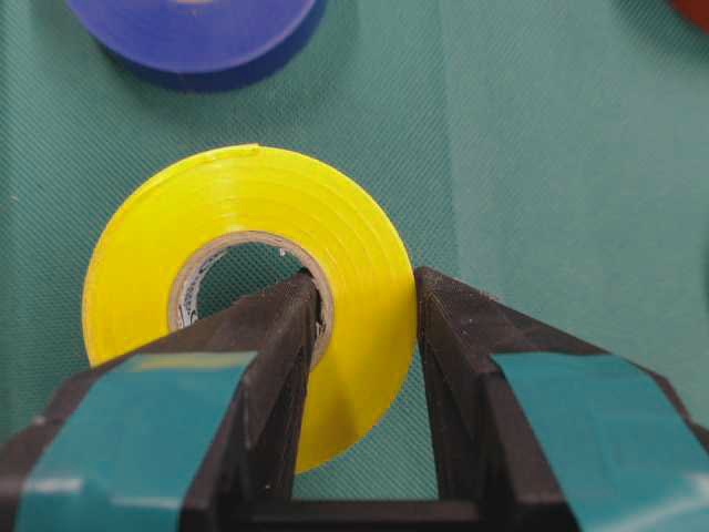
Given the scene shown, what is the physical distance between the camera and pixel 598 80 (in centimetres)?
20.8

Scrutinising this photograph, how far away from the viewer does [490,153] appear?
205 millimetres

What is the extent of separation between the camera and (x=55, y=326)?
0.644ft

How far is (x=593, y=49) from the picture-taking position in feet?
0.683

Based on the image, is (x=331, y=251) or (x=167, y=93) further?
(x=167, y=93)

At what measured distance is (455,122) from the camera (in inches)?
8.08

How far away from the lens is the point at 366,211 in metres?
0.155

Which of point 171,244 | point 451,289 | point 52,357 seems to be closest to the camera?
point 451,289

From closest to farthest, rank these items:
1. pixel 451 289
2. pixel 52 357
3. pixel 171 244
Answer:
pixel 451 289 → pixel 171 244 → pixel 52 357

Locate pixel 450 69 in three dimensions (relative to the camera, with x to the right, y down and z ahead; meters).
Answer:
(0.031, -0.056, 0.206)

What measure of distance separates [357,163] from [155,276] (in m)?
0.074

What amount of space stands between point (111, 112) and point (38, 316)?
2.41 inches

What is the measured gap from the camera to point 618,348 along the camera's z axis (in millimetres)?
202

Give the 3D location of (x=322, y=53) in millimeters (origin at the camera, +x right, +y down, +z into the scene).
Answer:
(-6, -60, 205)

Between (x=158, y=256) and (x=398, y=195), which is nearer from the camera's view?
(x=158, y=256)

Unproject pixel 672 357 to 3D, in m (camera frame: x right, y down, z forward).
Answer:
(0.095, 0.028, 0.202)

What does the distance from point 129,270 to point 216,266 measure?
0.047 m

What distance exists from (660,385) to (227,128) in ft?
0.494

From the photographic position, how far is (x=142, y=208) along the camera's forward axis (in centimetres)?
15.3

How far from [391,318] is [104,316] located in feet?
0.207

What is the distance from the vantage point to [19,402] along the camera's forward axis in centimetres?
19.4

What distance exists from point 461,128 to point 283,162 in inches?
2.83

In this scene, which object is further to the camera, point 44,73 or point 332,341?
point 44,73
